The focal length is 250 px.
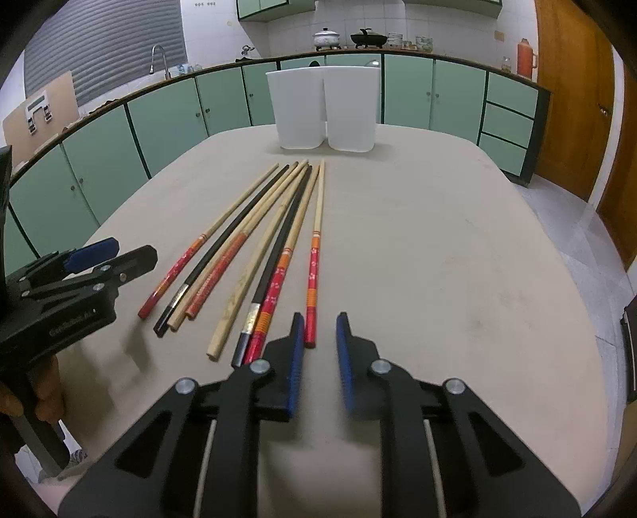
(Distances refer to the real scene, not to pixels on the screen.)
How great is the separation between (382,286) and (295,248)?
0.070m

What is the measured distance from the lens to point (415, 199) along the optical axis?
0.221 metres

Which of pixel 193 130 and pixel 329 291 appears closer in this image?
pixel 329 291

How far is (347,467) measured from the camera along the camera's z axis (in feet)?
0.258

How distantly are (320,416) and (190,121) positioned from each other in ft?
5.656

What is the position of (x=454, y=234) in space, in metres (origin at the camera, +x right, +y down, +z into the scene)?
(0.112, -0.023, 0.182)

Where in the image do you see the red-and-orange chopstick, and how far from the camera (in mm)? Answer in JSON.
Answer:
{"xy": [315, 271], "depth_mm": 159}

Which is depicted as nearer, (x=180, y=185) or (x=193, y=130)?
(x=180, y=185)

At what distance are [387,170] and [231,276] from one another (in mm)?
213

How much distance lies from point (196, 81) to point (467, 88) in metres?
1.773

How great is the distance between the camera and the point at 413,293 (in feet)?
0.475

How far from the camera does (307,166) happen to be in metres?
0.278

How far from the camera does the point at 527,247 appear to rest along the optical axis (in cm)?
16.5

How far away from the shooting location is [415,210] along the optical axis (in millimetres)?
206

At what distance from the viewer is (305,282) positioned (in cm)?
15.7

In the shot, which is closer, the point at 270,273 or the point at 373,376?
the point at 373,376

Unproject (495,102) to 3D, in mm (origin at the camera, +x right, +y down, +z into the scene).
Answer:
(1152, -1045, 1027)

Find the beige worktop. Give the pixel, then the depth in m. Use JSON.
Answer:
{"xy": [457, 246], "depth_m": 0.172}

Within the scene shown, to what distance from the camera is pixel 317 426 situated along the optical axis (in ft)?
0.311
